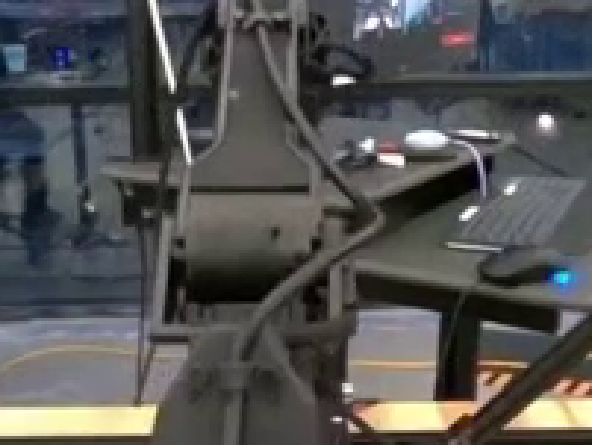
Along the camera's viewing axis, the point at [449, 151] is 5 ft out.
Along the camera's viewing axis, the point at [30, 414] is 3 ft out.
